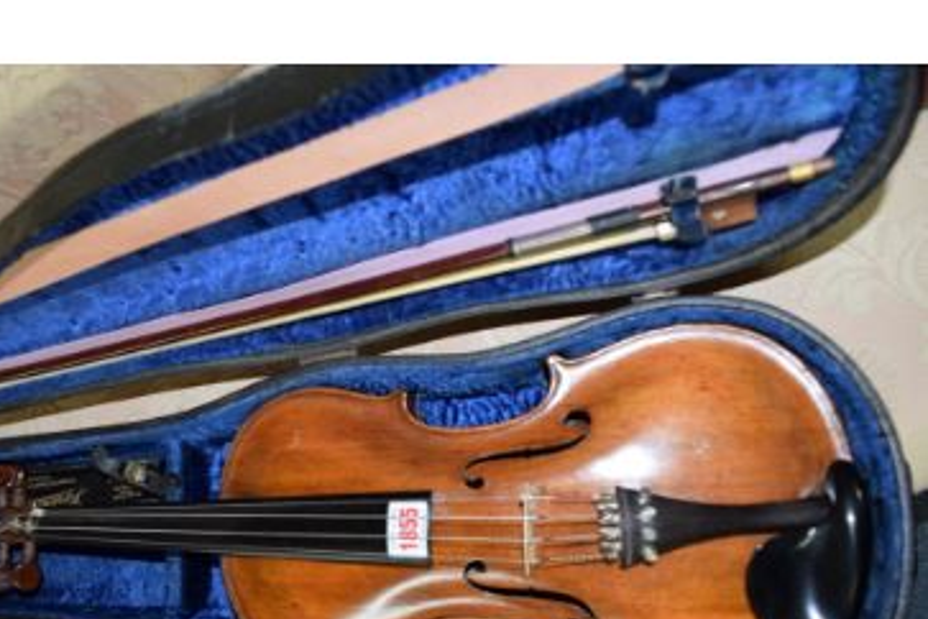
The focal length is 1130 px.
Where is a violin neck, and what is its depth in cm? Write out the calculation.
Position in the image: (251, 530)
Edges: (31, 525), (425, 530)
Apparent size = √((425 − 31)² + (530 − 525)²) = 394 px
Real size ≈ 27.0 cm
Distance = focal length × real size / apparent size = 1130 × 27.0 / 394 = 77.4 cm
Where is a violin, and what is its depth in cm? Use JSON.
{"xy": [517, 525], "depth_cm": 73.3}
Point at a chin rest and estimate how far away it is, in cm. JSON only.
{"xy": [816, 574], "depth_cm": 64.3}
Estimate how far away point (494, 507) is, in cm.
73.9
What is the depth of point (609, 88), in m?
0.611
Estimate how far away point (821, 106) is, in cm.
62.5
